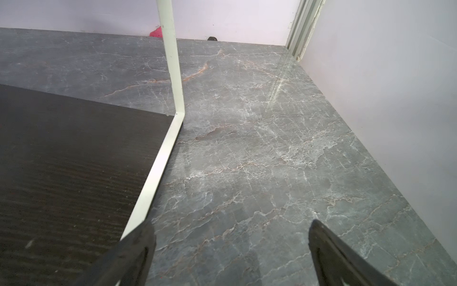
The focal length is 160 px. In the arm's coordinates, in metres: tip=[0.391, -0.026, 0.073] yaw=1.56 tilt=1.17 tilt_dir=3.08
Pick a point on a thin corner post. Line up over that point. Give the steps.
Thin corner post: pixel (173, 62)
Going straight down, the gripper lands at: (222, 248)
Error right in the picture ≈ -0.062 m
Error up in the picture ≈ 0.138 m
Picture right, in the arm's axes = (cos(yaw), sin(yaw)) = (cos(1.56), sin(1.56)) = (0.011, 1.000)
Picture up, in the arm's axes = (-sin(yaw), cos(yaw)) = (-1.000, 0.011)
Move = error right * picture right + error up * picture up = -0.062 * (0.011, 1.000) + 0.138 * (-1.000, 0.011) = (-0.139, -0.060) m
Target = tip + move = (0.391, -0.026) + (-0.139, -0.060) = (0.252, -0.086) m
Length of the move = sqrt((-0.139)^2 + (-0.060)^2) = 0.151 m
Lined up to begin with (within 0.02 m)? 0.151 >= 0.02, so no
